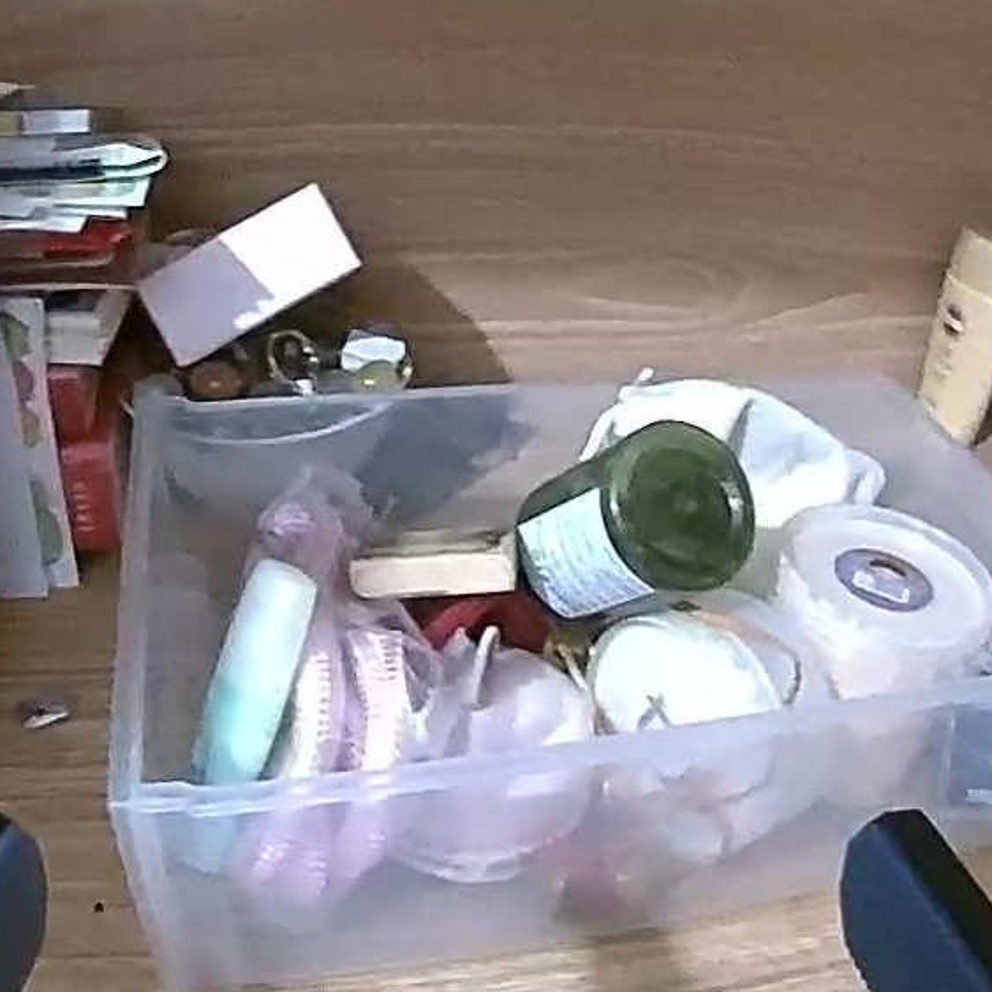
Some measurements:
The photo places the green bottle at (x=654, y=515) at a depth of 238 mm.
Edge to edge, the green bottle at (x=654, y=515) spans 35 mm.
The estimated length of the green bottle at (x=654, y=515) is 57 mm.
